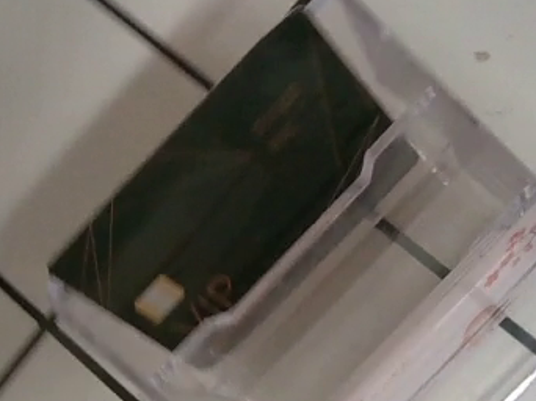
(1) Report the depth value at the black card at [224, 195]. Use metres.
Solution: Roughly 0.152m from the viewpoint.
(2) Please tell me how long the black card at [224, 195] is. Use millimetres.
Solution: Somewhere around 83mm.
